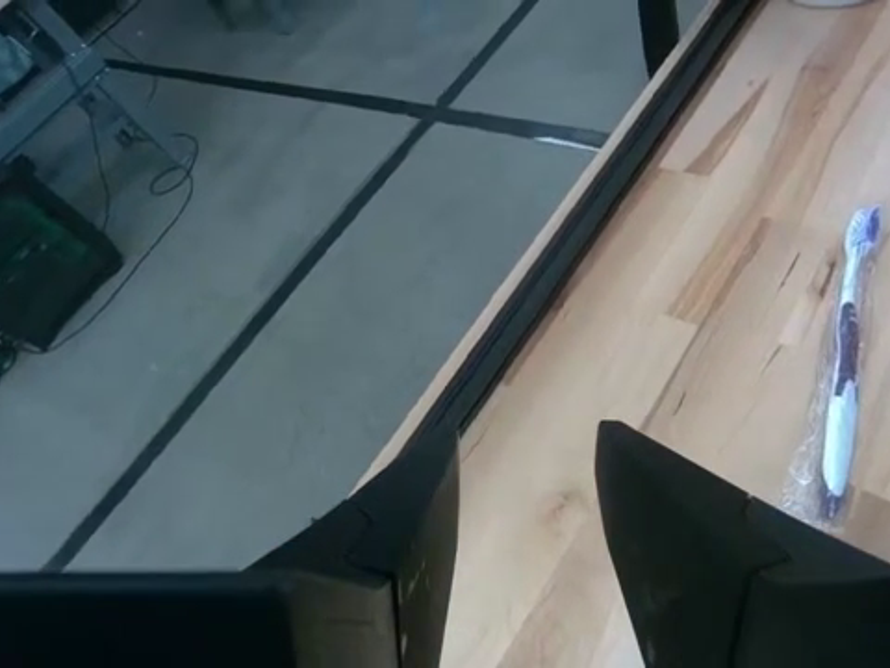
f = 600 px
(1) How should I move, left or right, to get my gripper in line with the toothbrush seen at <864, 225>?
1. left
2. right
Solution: 2
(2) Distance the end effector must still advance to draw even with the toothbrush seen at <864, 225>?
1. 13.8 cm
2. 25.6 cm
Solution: 2
